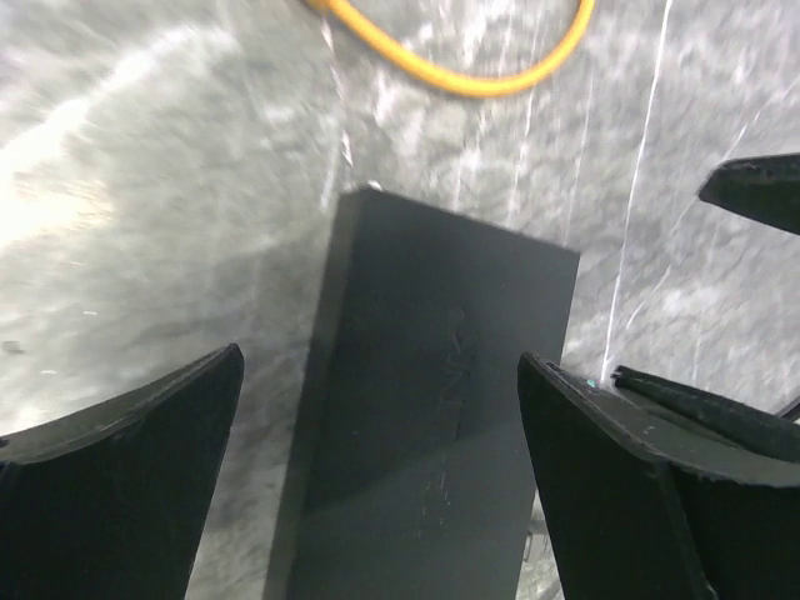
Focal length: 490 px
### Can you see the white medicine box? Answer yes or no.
no

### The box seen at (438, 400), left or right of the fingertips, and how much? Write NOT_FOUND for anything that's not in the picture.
right: 2.0 centimetres

